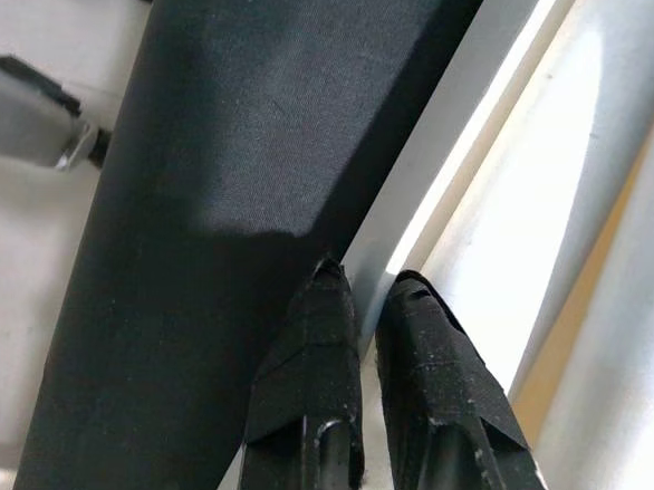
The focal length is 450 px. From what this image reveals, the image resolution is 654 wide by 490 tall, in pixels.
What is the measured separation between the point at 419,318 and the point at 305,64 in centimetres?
8.7

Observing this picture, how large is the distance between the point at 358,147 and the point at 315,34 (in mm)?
35

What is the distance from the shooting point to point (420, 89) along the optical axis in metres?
0.133

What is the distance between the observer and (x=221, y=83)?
12.9cm

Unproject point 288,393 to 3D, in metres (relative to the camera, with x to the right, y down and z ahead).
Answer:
(-0.005, 0.020, 0.063)

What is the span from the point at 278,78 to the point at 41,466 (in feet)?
0.478

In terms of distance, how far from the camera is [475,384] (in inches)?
2.63

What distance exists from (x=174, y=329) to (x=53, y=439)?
0.185 ft

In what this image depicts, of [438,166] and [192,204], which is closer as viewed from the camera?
[438,166]

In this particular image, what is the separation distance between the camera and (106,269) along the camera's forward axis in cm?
13.9

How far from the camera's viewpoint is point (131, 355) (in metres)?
0.141

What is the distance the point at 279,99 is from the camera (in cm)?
13.1

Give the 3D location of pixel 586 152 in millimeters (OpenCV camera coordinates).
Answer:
(63, -23, 111)

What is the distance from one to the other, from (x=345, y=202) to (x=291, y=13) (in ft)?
0.184

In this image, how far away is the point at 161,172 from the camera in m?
0.133

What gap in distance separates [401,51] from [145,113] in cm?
7.8

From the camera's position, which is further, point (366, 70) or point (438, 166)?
point (366, 70)

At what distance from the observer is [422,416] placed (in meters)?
0.063

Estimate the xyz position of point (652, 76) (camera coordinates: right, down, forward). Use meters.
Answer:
(0.080, -0.042, 0.113)

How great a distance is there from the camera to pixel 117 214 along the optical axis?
13.7 cm
